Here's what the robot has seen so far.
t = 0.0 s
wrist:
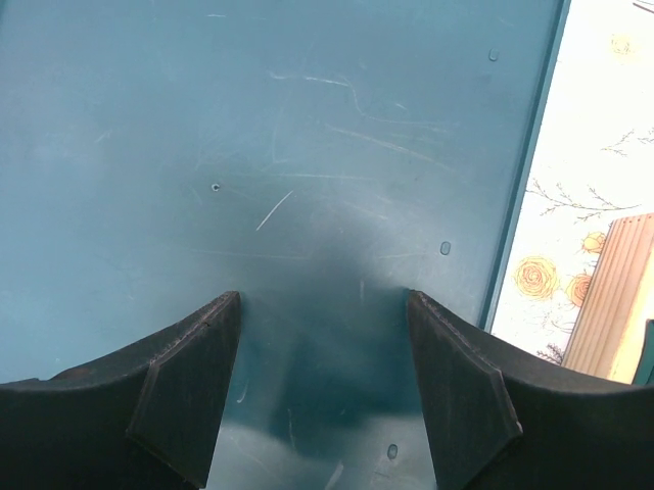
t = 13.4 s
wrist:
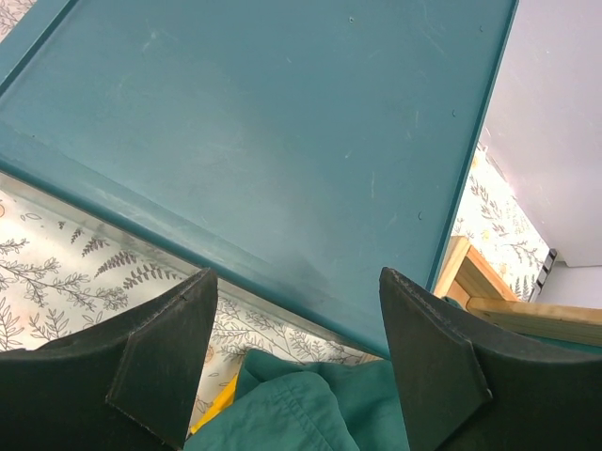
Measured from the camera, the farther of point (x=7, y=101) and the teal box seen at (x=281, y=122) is the teal box seen at (x=281, y=122).
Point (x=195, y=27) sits 16.9 cm from the camera.
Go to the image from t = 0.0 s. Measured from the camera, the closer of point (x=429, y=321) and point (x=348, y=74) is point (x=429, y=321).
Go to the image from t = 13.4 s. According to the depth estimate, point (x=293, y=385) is 27.2 cm from the camera.
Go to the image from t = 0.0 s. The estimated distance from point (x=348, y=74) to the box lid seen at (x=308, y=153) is 3.5 cm.
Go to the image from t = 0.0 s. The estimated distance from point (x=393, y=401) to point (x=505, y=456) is 8.6 cm.
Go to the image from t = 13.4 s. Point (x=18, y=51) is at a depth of 13.7 cm.
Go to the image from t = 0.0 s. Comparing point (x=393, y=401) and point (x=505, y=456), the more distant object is point (x=393, y=401).
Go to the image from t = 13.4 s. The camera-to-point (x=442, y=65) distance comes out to 24.6 cm.
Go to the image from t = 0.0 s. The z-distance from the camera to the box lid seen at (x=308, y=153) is 15.4 cm.
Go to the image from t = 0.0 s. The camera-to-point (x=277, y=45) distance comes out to 15.5 cm.
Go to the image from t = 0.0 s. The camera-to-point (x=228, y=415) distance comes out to 15.0 cm.
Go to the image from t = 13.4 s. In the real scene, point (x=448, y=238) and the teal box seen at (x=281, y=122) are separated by 12.4 cm, point to point.
